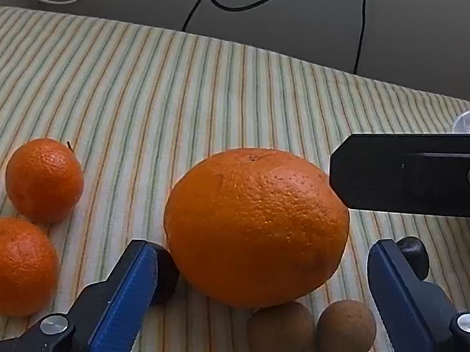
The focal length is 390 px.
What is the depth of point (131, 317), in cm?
9.1
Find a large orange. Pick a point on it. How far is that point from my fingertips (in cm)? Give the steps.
Where the fingertips would meet: at (262, 246), depth ≈ 13.1 cm
Large orange: at (254, 222), depth ≈ 12.5 cm
Forward = object depth - fingertip depth = 12.5 - 13.1 = -0.6 cm
Right of the fingertips ≈ -0.3 cm
Down from the fingertips ≈ -1.0 cm
Distance = √(forward² + right² + down²) = √((-0.6)² + (-0.3)² + (-1.0)²) = 1.2 cm
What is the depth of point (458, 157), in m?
0.073
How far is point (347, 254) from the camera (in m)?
0.192
